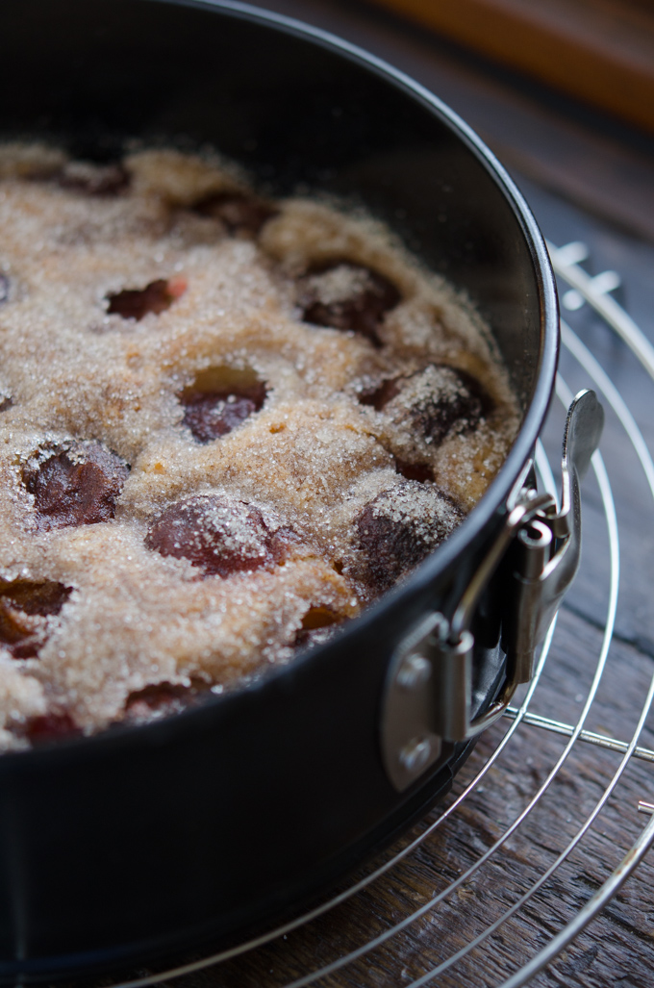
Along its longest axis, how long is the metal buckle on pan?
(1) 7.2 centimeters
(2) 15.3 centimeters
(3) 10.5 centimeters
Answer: 1
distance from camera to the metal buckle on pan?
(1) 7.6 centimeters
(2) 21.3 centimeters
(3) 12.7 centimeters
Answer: 2
